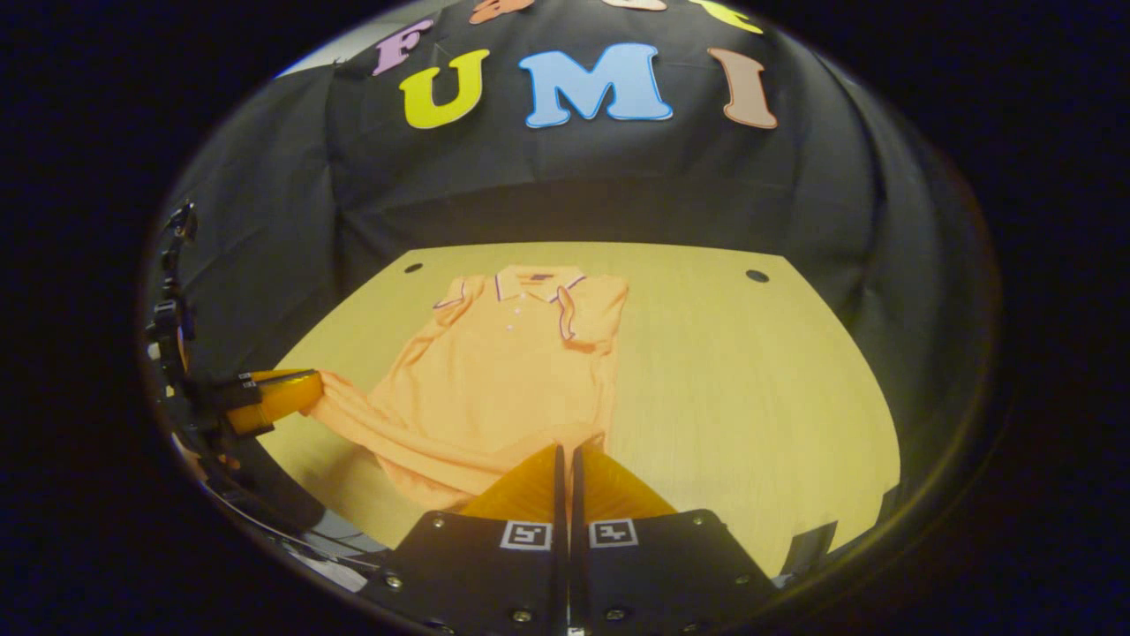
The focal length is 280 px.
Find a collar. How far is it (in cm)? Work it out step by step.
Position in the image: (543, 279)
Edges: (495, 282), (575, 284)
Apparent size = sqrt((575 - 495)^2 + (284 - 282)^2) = 80 px
Actual size: about 15.6 cm
Depth = focal length * actual size / apparent size = 280 * 15.6 / 80 = 54.6 cm
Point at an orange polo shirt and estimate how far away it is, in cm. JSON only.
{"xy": [496, 389], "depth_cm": 32.8}
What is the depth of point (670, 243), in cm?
64.9
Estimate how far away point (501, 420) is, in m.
0.292
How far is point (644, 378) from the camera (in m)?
0.329
